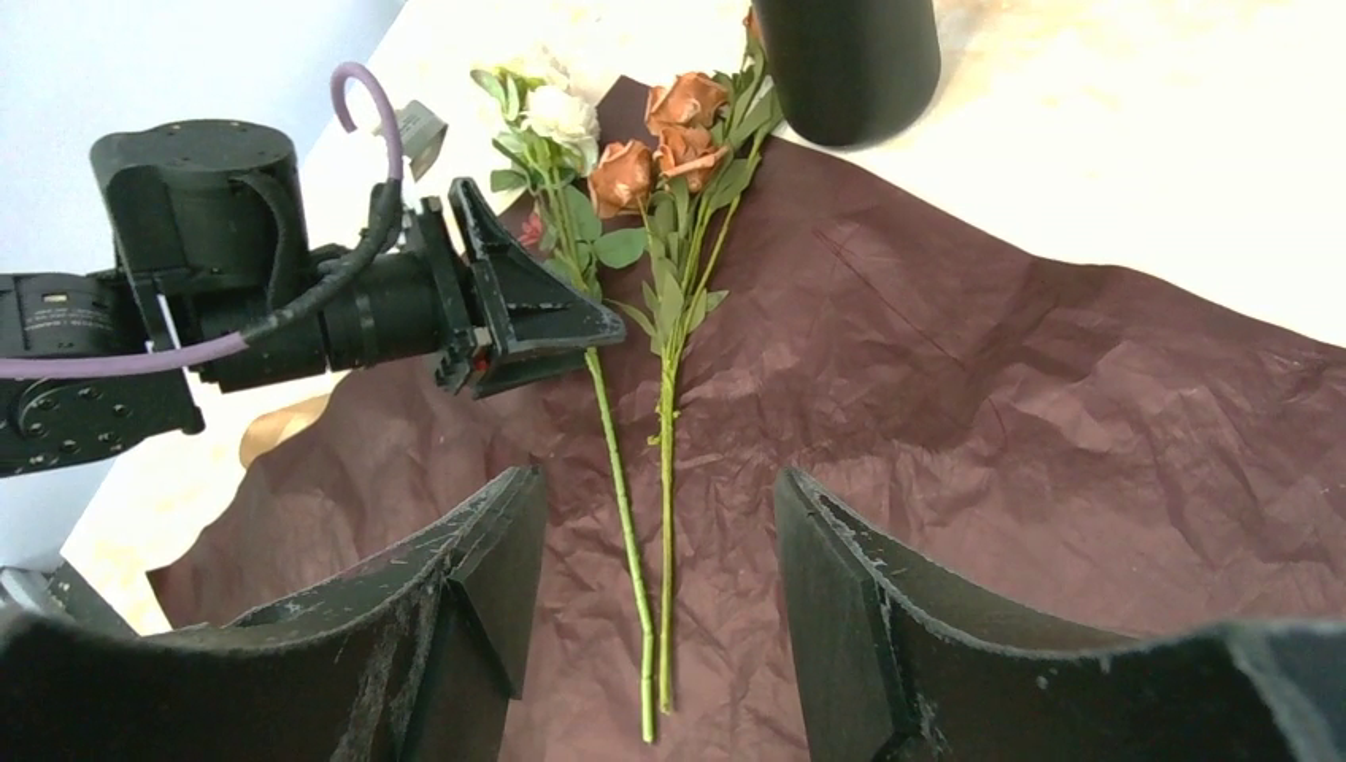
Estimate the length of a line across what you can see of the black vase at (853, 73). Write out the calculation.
True size: about 9.8 cm
Edges: (772, 73), (938, 73)
Size in the image = 938 - 772 = 166 px
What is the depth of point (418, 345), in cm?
34.6
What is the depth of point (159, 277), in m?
0.263
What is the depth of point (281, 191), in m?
0.271
